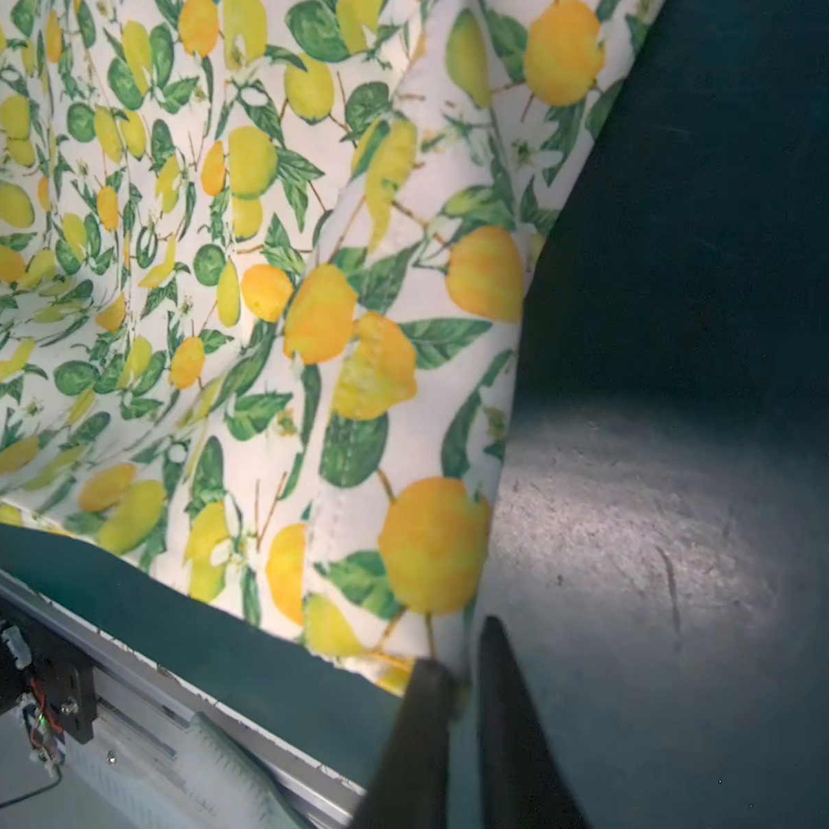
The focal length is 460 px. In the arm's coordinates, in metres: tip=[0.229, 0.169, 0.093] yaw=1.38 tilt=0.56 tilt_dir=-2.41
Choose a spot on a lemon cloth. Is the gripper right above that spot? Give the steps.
Lemon cloth: at (260, 194)
Going straight down, the gripper lands at: (557, 519)
Offset right in the image ≈ -0.115 m
Offset up in the image ≈ 0.113 m
Image right, in the arm's axes = (cos(yaw), sin(yaw)) = (cos(1.38), sin(1.38)) = (0.190, 0.982)
Image up, in the arm's axes = (-sin(yaw), cos(yaw)) = (-0.982, 0.190)
Move = offset right × image right + offset up × image up = -0.115 × (0.190, 0.982) + 0.113 × (-0.982, 0.190) = (-0.133, -0.091) m
Goal = tip + move = (0.229, 0.169) + (-0.133, -0.091) = (0.096, 0.078) m
Length of the move = √((-0.133)² + (-0.091)²) = 0.161 m
Lined up (within 0.02 m)? 0.161 ≥ 0.02, so no
